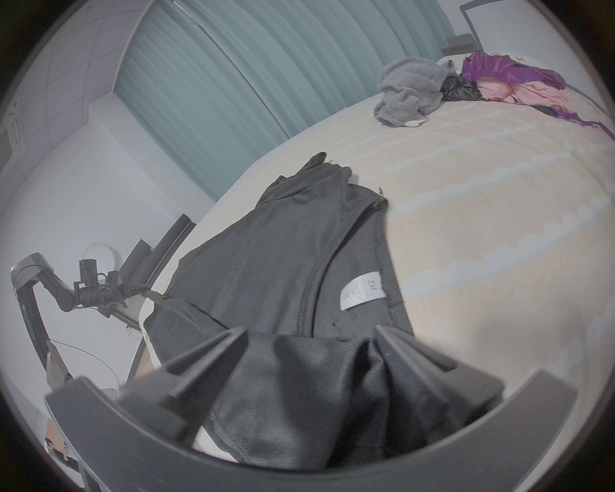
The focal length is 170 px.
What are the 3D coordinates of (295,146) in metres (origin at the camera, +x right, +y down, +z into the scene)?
(-0.054, -0.444, 0.679)

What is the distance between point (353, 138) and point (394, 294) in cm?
36.7

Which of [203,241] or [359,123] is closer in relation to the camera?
[359,123]

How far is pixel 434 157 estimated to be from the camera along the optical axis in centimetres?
14.9

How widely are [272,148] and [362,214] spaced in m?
1.749

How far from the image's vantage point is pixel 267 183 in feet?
1.541

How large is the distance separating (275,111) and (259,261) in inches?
64.04

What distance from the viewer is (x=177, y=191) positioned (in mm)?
1860

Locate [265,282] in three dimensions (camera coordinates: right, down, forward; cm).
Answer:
(-4.3, 3.8, 16.7)

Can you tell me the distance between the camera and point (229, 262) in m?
0.251

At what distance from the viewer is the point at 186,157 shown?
174.6 cm

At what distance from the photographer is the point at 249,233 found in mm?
276

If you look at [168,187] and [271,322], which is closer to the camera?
[271,322]

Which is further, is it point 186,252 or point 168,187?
point 168,187

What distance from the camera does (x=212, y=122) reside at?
1.389 m

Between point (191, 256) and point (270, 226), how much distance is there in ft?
1.193

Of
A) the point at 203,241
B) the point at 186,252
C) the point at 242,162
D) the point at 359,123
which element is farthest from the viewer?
the point at 242,162

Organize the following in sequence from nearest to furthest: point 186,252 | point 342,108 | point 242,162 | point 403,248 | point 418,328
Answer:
point 418,328, point 403,248, point 186,252, point 342,108, point 242,162

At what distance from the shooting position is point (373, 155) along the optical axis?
226 mm

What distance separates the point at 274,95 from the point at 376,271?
1694 millimetres

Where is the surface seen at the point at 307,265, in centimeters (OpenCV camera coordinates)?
(0.0, 1.8, 14.9)

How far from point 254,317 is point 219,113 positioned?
79.79 inches

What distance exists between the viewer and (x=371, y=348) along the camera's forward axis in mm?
78
